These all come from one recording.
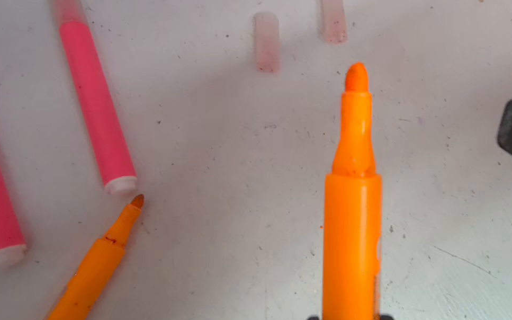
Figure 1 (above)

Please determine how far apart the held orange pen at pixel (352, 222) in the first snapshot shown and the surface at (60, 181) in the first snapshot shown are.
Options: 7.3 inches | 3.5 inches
7.3 inches
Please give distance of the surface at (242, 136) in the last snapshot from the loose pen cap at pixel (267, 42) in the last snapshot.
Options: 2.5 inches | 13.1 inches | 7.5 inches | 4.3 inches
2.5 inches
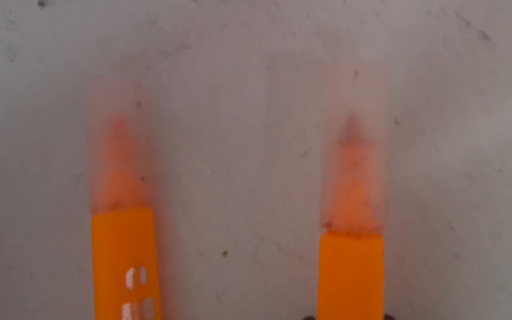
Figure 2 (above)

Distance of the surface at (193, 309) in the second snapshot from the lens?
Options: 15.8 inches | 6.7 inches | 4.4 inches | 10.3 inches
4.4 inches
